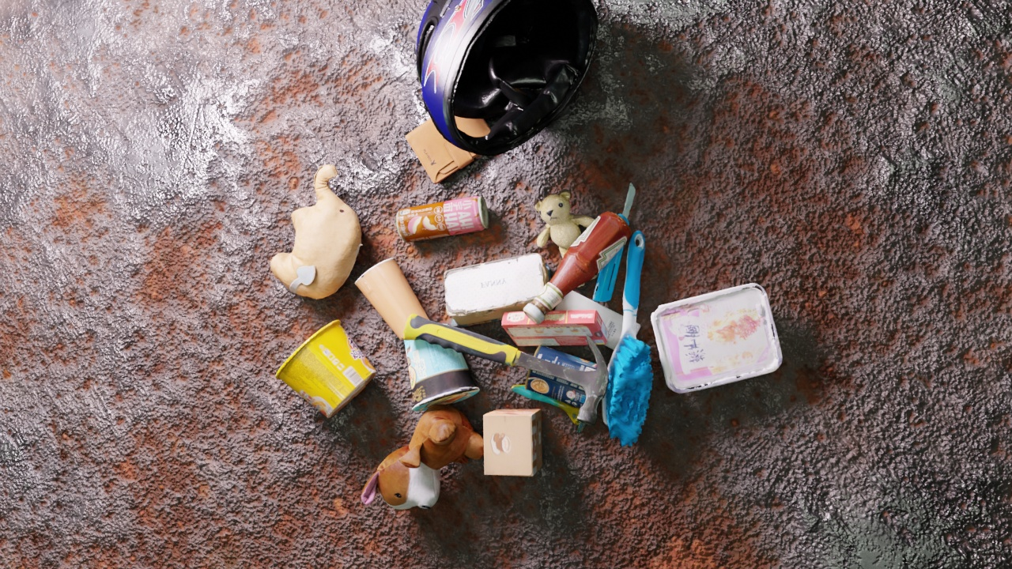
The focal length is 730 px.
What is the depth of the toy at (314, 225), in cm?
123.5
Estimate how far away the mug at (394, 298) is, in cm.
120.7
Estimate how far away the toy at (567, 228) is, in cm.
115.9
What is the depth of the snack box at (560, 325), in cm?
113.2
